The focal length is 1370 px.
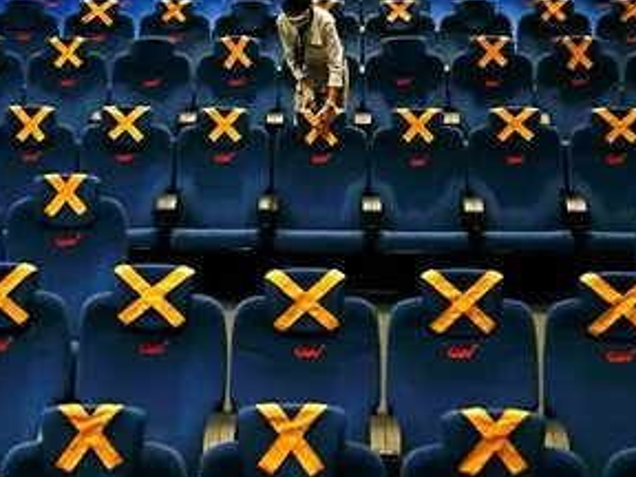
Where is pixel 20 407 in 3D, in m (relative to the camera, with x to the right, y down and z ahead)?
(-0.75, 0.43, 3.46)

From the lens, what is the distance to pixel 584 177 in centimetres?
518

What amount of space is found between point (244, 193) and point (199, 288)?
396mm

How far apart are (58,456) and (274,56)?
4199 mm

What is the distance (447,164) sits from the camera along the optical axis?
5.18 m

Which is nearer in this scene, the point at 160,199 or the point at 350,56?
the point at 160,199

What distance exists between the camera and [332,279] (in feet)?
11.3

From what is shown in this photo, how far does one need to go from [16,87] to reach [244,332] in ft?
9.48

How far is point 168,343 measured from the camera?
347cm

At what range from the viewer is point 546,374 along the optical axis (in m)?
3.49

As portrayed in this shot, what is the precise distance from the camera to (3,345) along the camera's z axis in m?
3.46

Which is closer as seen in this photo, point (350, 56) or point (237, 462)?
point (237, 462)

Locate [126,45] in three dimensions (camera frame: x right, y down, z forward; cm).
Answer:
(-93, -94, 662)

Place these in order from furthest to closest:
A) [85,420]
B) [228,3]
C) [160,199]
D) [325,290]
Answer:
1. [228,3]
2. [160,199]
3. [325,290]
4. [85,420]

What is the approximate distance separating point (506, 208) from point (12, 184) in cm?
185

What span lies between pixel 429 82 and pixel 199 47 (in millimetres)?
1299

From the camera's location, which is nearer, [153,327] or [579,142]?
[153,327]

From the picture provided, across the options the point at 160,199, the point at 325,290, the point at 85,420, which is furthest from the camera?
the point at 160,199

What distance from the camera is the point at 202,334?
348cm

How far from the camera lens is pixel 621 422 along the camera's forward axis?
11.3 feet

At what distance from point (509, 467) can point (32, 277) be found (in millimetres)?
1356

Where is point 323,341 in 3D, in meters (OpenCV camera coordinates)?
(0.01, 0.26, 3.47)

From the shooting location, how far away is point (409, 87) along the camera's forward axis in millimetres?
6022
